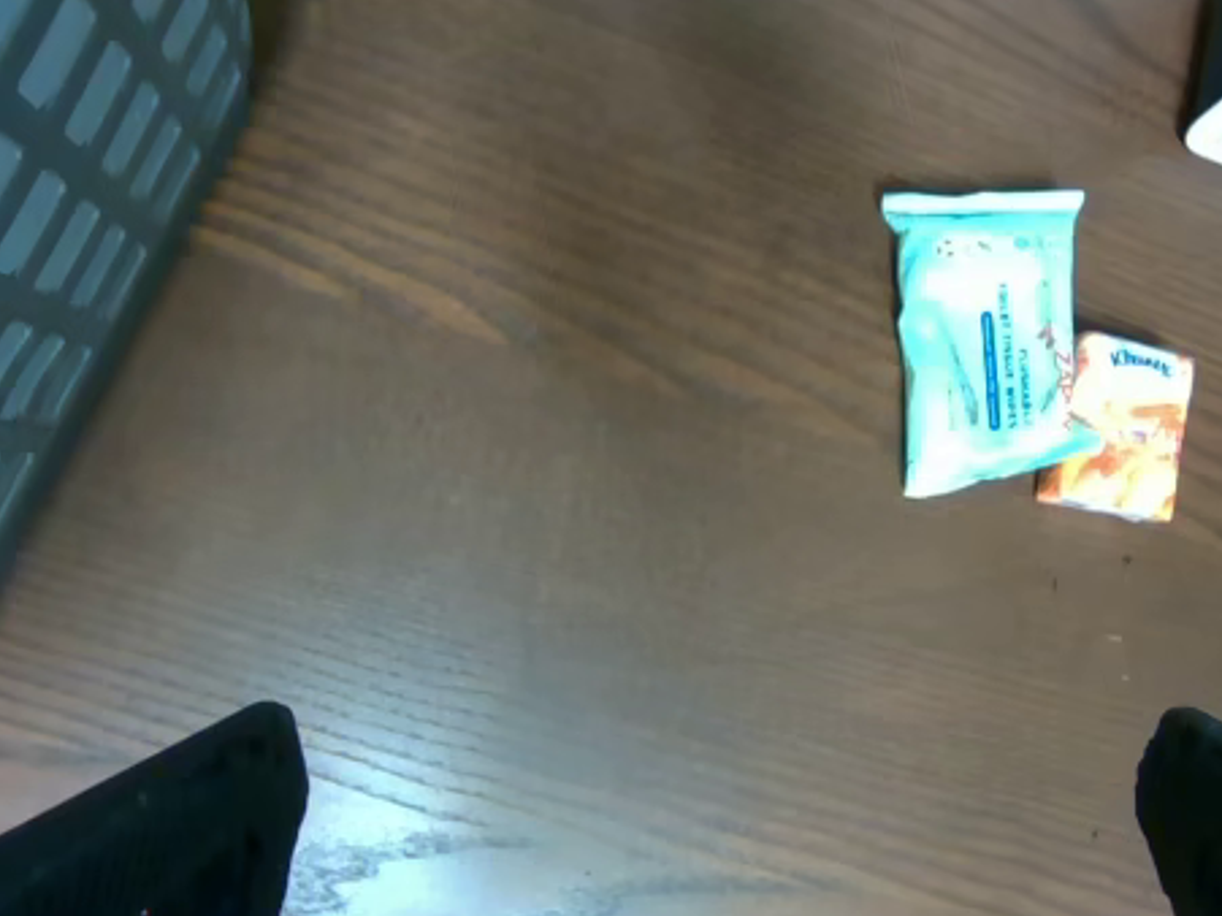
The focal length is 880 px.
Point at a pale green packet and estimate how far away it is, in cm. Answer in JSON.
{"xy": [984, 242], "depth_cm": 36.8}
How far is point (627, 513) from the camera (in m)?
0.355
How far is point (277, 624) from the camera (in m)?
0.322
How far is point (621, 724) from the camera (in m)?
0.348
